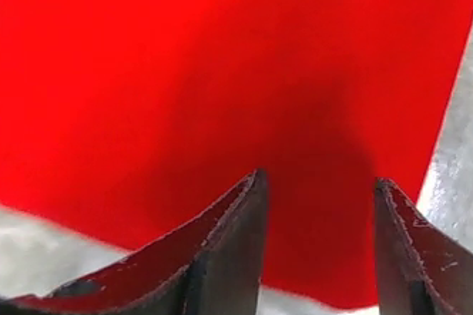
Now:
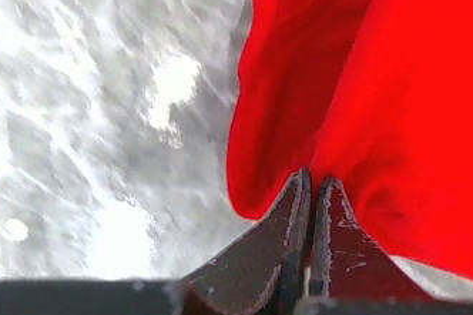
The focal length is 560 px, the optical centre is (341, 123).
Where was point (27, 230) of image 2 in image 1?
out of view
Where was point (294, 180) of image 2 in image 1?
moved
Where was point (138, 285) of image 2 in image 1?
on the gripper
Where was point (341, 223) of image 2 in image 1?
on the gripper
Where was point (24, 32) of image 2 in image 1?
out of view
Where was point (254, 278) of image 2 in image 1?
on the gripper
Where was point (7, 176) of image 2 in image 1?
out of view
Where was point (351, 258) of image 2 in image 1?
on the gripper
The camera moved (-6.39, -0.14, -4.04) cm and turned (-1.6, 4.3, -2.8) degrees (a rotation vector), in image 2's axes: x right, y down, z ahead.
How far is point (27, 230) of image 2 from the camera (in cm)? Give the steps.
Match in image 1: out of view, so can't triangulate
Estimated depth: about 19.5 cm
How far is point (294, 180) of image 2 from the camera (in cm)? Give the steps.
Match in image 1: it moved, so can't triangulate
Estimated depth: about 14.1 cm
